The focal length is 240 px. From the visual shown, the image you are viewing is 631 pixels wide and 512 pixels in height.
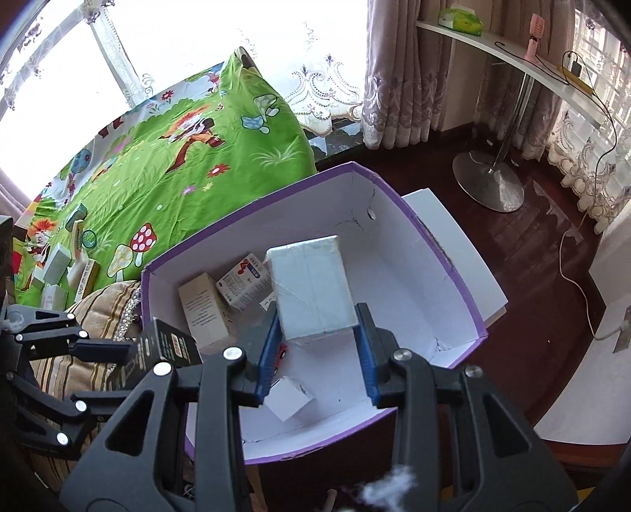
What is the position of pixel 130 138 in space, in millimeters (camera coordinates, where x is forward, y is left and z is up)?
(500, 555, 311)

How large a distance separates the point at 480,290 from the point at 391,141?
898mm

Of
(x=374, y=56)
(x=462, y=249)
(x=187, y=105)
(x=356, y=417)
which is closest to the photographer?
(x=356, y=417)

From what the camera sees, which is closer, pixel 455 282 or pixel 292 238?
pixel 455 282

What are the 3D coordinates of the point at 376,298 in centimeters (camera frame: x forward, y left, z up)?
(30.7, -7.5, -7.1)

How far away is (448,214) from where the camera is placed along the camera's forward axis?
35.7 centimetres

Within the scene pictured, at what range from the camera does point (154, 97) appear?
52.9cm

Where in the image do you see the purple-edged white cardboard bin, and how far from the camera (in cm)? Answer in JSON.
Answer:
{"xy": [469, 299], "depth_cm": 18.3}

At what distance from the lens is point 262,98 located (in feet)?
1.10

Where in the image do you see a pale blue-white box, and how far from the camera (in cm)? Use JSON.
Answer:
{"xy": [312, 292], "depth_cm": 10.7}

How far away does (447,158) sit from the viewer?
1093 mm

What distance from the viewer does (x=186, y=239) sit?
253 mm

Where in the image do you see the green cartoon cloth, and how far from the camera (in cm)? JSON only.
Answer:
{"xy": [166, 166], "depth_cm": 36.7}

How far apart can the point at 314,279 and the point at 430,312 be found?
216mm

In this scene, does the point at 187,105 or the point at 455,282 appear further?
the point at 187,105

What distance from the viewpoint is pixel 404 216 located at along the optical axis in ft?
0.80

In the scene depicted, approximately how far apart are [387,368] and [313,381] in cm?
22.8

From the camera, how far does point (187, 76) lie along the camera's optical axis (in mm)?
555

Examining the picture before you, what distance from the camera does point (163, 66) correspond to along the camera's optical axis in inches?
19.41

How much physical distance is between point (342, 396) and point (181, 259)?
259 millimetres
